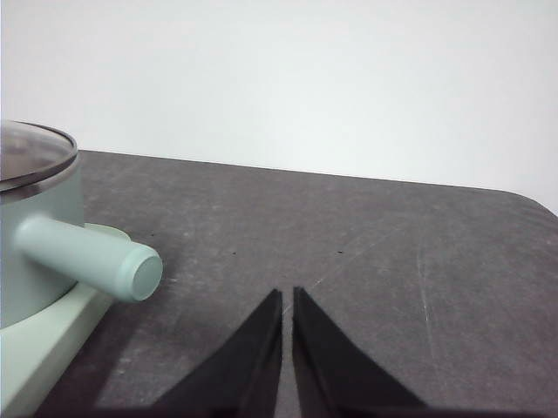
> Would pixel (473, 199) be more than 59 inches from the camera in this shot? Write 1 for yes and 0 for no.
0
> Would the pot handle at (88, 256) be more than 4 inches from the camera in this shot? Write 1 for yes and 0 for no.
1
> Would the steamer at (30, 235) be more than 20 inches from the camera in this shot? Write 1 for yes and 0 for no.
0
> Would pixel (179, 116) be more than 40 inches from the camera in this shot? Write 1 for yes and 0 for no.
0
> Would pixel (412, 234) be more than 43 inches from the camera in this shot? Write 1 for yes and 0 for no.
0
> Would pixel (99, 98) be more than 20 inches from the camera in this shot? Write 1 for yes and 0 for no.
1
